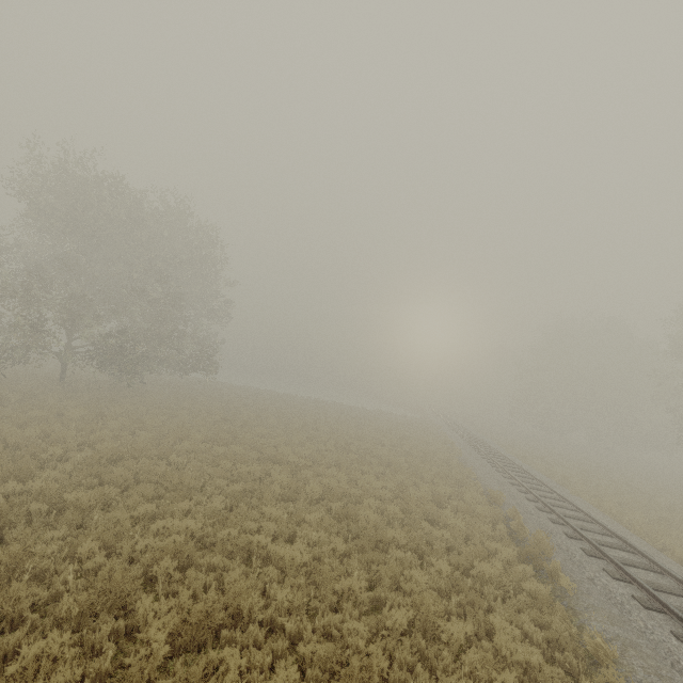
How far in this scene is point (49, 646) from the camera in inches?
177

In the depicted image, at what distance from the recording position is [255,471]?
13.2 m

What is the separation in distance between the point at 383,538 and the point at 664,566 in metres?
8.39

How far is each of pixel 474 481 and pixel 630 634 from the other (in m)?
10.4

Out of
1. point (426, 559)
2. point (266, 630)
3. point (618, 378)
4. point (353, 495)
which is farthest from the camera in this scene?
point (618, 378)

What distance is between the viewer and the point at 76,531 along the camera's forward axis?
7688mm

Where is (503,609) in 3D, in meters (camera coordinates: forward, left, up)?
(7.68, -3.64, -6.04)

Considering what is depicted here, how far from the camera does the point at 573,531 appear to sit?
39.2 ft

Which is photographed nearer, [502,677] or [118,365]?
[502,677]

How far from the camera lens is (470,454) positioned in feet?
82.2

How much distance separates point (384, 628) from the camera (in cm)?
655

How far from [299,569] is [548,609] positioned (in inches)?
220

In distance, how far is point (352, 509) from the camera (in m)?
11.3

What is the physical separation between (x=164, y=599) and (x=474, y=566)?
751cm

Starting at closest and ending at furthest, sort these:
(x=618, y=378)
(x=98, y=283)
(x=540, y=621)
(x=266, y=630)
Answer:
(x=266, y=630)
(x=540, y=621)
(x=98, y=283)
(x=618, y=378)

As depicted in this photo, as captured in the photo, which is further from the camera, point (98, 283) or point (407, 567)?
point (98, 283)

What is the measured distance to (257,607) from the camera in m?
6.04

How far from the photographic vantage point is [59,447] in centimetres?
1132

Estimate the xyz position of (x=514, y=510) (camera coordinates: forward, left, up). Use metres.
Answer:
(12.81, -6.51, -6.35)

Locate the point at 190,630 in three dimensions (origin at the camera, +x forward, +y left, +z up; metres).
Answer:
(5.41, 2.39, -4.58)

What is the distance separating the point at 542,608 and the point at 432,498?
695 cm

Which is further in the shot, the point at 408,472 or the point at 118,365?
the point at 118,365
